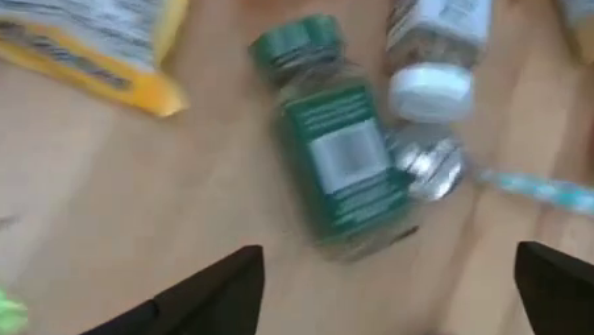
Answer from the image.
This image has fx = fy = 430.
1. Camera distance of pixel 480,136?
[A] 43.2 centimeters
[B] 25.1 centimeters
[C] 8.5 centimeters
[D] 14.6 centimeters
[B] 25.1 centimeters
2. What's nearer the camera in this picture, pixel 507,124 or pixel 382,194?
[A] pixel 382,194
[B] pixel 507,124
[A] pixel 382,194
3. Along the viewing direction, how far away is pixel 195,194?
[A] 20.8 centimeters
[B] 72.2 centimeters
[C] 31.5 centimeters
[D] 47.6 centimeters
[A] 20.8 centimeters
4. I want to know how far pixel 81,61 is from the camera.
[A] 11.0 centimeters
[B] 54.0 centimeters
[C] 31.8 centimeters
[D] 18.7 centimeters
[D] 18.7 centimeters
